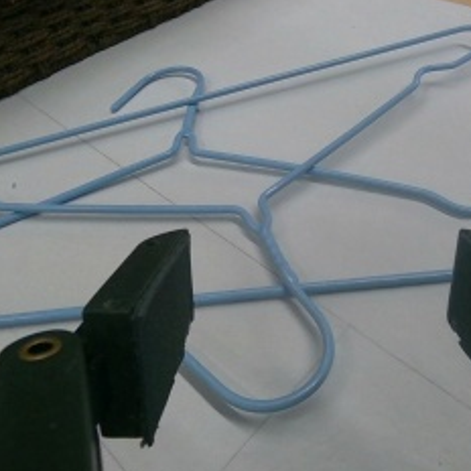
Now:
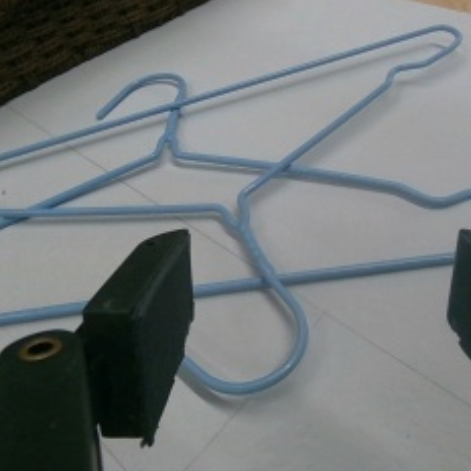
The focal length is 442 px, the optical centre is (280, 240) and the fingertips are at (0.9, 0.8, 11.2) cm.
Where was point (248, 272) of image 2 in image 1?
[270, 279]
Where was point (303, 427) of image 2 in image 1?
[328, 449]
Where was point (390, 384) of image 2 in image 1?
[420, 406]
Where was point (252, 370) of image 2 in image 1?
[274, 386]
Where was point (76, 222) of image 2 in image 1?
[89, 219]
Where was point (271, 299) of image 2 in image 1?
[293, 309]
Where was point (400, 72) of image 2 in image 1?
[428, 73]
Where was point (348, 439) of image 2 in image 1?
[376, 464]
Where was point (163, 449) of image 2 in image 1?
[179, 467]
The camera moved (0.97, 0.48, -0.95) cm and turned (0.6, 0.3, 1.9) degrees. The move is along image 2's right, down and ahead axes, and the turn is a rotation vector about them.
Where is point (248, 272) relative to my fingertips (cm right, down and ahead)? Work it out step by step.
Match in image 1: (270, 279)
Lens distortion: small
With the camera's turn undone = (270, 279) rotated by (-0.6, -0.3, -1.9) degrees = (269, 284)
Disparity in x = 269 − 248 = 21 px
Pixels from centre = 269 − 280 = -11 px
Depth = (focal length × move right − pixels from centre × move ahead) ÷ disparity = (442 × 0.97 − (-11) × (-0.95)) ÷ 21 = (428.74 − 10.45) ÷ 21 = 418.29 ÷ 21 = 19.9 cm
Right of the camera = (x − centre x) × depth ÷ focal length = (248 − 280) × 19.9 ÷ 442 = -1.4 cm
Down from the camera = (y − centre y) × depth ÷ focal length = (272 − 240) × 19.9 ÷ 442 = 1.4 cm
Offset = (right, down, depth) − fingertips = (-1.4, 1.4, 19.9) − (0.9, 0.8, 11.2) = (-2.3, 0.6, 8.7) cm
Between the fingers? no
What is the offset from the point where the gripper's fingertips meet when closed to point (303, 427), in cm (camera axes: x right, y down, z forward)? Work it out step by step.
Match in image 1: (328, 449)
Lens distortion: small
With the camera's turn undone = (328, 449) rotated by (-0.6, -0.3, -1.9) degrees = (333, 453)
Disparity in x = 333 − 303 = 30 px
Pixels from centre = 333 − 280 = 53 px
Depth = (focal length × move right − pixels from centre × move ahead) ÷ disparity = (442 × 0.97 − 53 × (-0.95)) ÷ 30 = (428.74 − (-50.35)) ÷ 30 = 479.09 ÷ 30 = 16.0 cm
Right of the camera = (x − centre x) × depth ÷ focal length = (303 − 280) × 16.0 ÷ 442 = 0.8 cm
Down from the camera = (y − centre y) × depth ÷ focal length = (427 − 240) × 16.0 ÷ 442 = 6.8 cm
Offset = (right, down, depth) − fingertips = (0.8, 6.8, 16.0) − (0.9, 0.8, 11.2) = (-0.1, 6.0, 4.8) cm
Between the fingers? no
